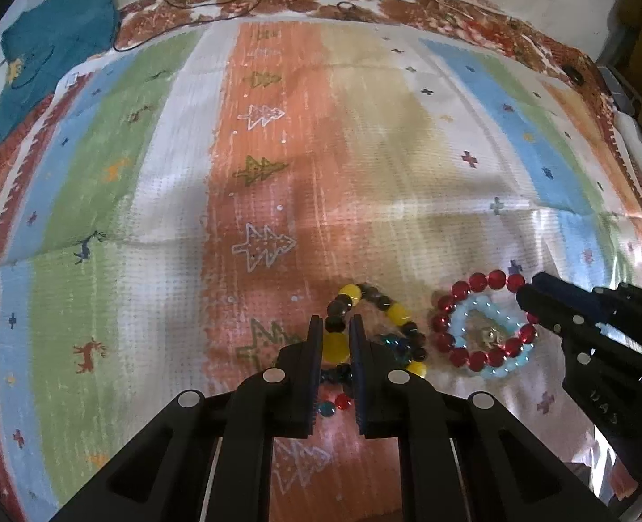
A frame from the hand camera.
A string stretched from point (155, 84) to point (393, 335) would measure 36.4 cm.
The Euclidean distance from point (547, 388) to point (369, 214) measures 20.0 cm.
Measured in 3D, the distance from point (325, 429) to point (473, 73) is 49.9 cm.
Measured from the camera, point (369, 214) is 18.8 cm away.
